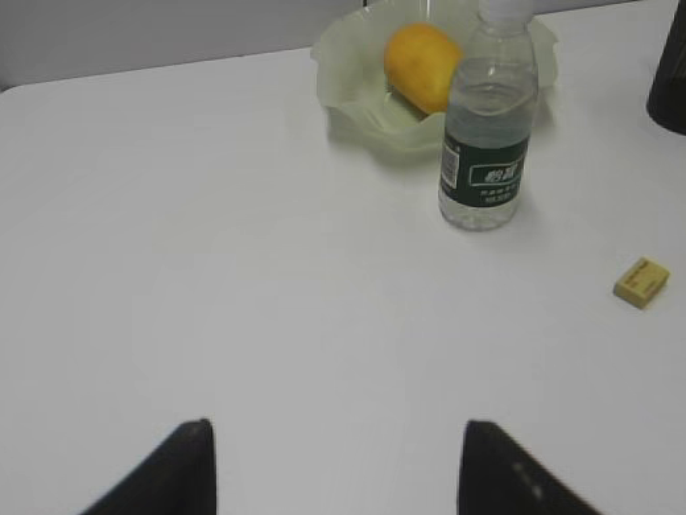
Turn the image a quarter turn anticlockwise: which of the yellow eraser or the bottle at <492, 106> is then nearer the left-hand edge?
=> The bottle.
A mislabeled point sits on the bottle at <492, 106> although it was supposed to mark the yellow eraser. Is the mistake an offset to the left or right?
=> Left.
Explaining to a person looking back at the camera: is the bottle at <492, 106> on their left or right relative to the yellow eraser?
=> Right.
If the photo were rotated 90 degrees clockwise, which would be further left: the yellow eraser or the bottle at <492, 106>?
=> The yellow eraser.
